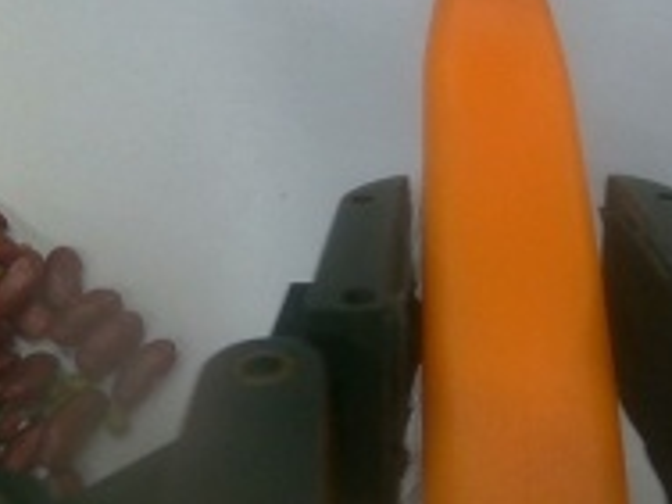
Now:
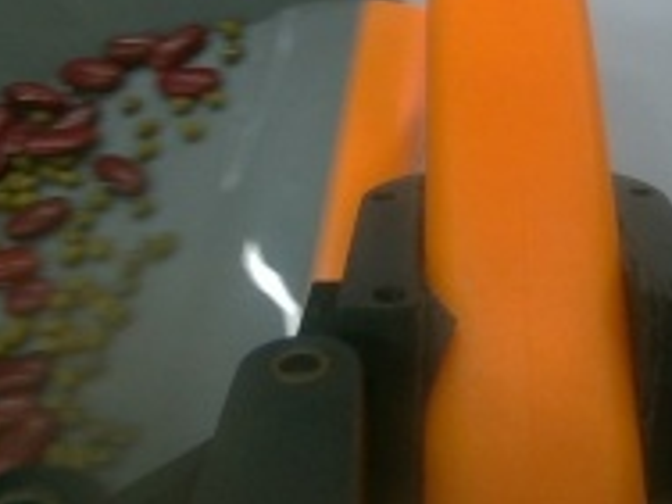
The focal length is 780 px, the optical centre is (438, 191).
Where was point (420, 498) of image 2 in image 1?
on the gripper
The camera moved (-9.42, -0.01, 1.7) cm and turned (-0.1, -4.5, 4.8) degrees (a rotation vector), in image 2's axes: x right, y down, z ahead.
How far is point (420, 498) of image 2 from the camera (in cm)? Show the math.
In image 1: it moves with the camera, so can't triangulate
Depth ≈ 8.0 cm
